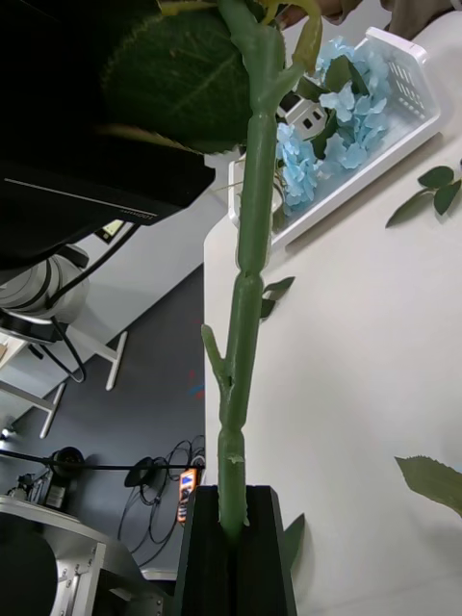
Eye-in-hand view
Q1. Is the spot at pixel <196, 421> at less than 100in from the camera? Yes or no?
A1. Yes

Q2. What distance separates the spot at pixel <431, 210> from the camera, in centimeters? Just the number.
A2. 50.1

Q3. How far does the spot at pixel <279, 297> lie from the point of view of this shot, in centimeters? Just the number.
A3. 64.4

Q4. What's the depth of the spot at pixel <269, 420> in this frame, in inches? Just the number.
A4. 19.9

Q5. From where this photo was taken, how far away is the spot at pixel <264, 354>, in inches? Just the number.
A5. 23.3

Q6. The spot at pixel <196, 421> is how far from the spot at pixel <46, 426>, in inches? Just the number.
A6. 90.2

